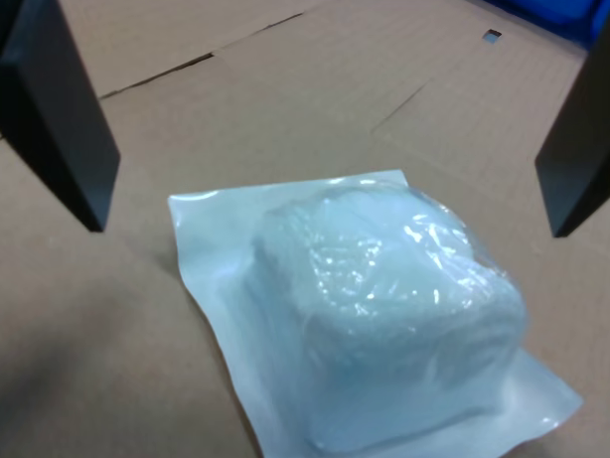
(1) Tell me how far into the scene the spot at (87, 354) sits, measured from the camera. [centimeters] Just the number.
Solution: 12.6
(2) i need the depth for the spot at (568, 291)
[centimeters] Just the number.
Solution: 19.2
(3) If I'm looking through this camera, how far away is the spot at (353, 197)? [centimeters] Just the number.
Solution: 13.9
(4) Estimate depth: the spot at (7, 359). [centimeters] Just the number.
Solution: 12.0
(5) The spot at (214, 41) — depth? [centimeters] Just the number.
Solution: 25.6
(6) Out of the spot at (20, 437) and the spot at (217, 286), which is closer in?
Solution: spot at (20, 437)
